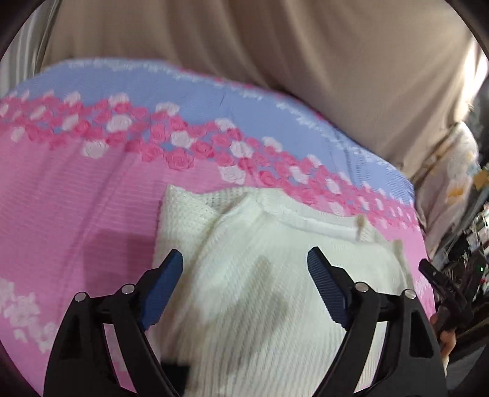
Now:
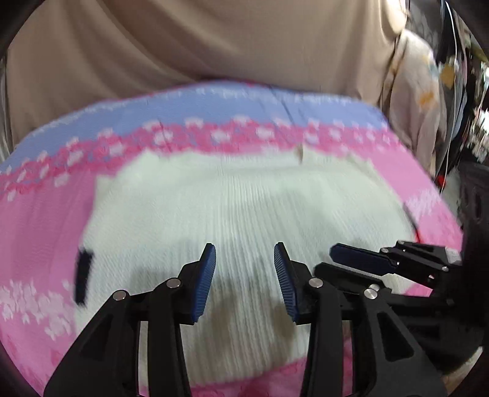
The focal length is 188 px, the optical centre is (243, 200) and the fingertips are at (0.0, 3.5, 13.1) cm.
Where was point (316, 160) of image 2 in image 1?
[368, 235]
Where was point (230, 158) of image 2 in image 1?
[309, 209]
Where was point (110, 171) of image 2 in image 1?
[172, 169]
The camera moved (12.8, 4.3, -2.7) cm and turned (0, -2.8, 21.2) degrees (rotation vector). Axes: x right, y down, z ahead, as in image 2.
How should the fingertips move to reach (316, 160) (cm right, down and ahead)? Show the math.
In image 1: (368, 235)
Lens distortion: too large to triangulate
Depth by eye ≈ 30.0 cm
Right of the camera ≈ 12.4 cm
Down from the camera ≈ -6.8 cm
Offset = (right, down, depth) − fingertips = (12.4, -6.8, 30.0) − (0.0, 3.5, 13.1) = (12.4, -10.3, 16.9) cm
If I closed now, would that point be between the fingertips? no
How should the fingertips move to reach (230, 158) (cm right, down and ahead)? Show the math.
In image 1: (309, 209)
Lens distortion: small
Without the rotation = (309, 209) rotated by (0, 2.8, -21.2) degrees = (318, 183)
Disparity in x = 318 − 230 = 88 px
Pixels from centre = 318 − 243 = 75 px
Depth = (focal length × move right − pixels from centre × move ahead) ÷ disparity = (188 × 12.8 − 75 × (-2.7)) ÷ 88 = (2406.4 − (-202.5)) ÷ 88 = 2608.9 ÷ 88 = 29.6 cm
Right of the camera ≈ -2.0 cm
Down from the camera ≈ -6.8 cm
Offset = (right, down, depth) − fingertips = (-2.0, -6.8, 29.6) − (0.0, 3.5, 13.1) = (-2.0, -10.3, 16.5) cm
If I closed now, would that point be between the fingertips? no
